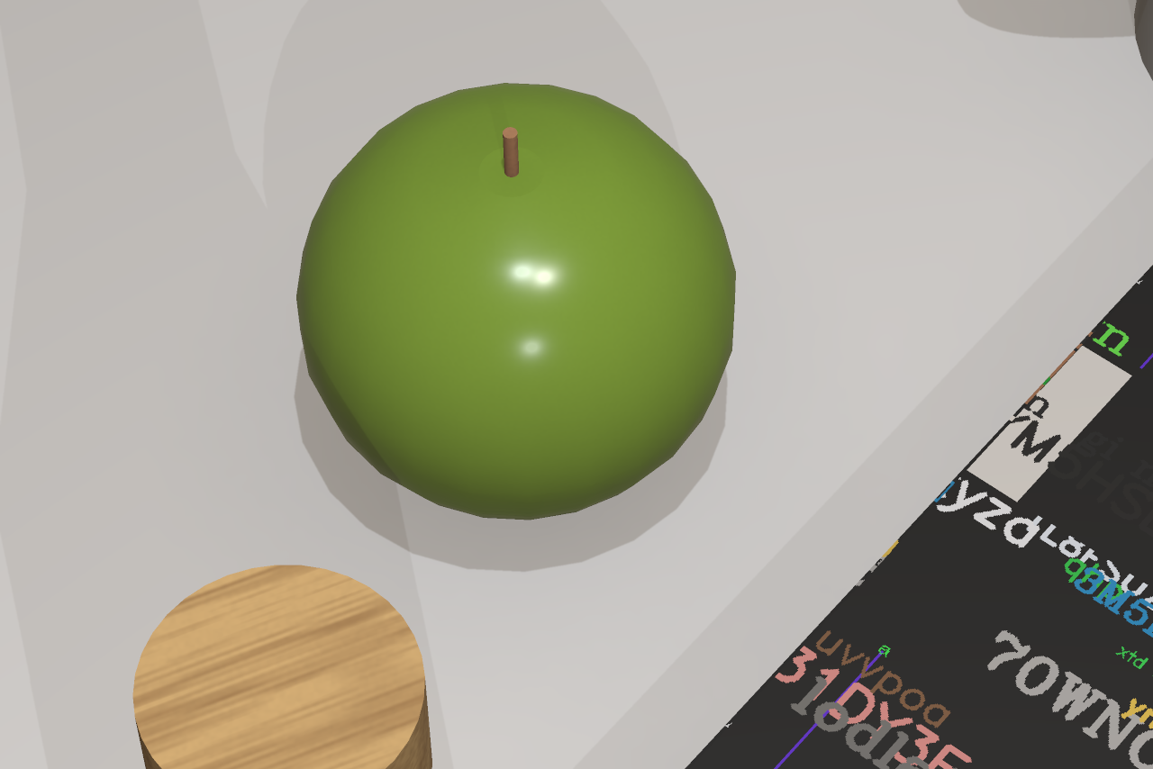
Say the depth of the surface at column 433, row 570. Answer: Around 660 millimetres.
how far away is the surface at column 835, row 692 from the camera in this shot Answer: Around 615 millimetres.
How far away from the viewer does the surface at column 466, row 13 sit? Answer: Around 741 millimetres.
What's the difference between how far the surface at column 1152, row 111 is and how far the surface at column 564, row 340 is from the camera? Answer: Around 109 millimetres.
